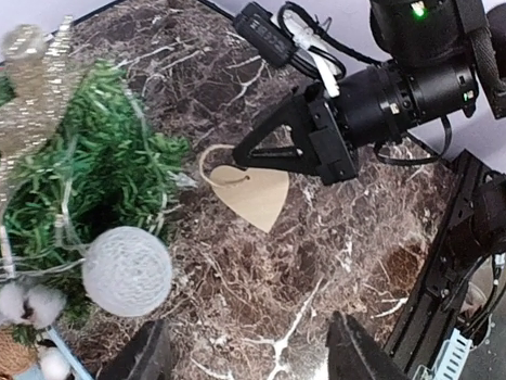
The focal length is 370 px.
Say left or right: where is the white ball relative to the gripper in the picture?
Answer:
left
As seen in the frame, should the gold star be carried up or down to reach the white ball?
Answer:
down
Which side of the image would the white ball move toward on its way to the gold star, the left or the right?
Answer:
left
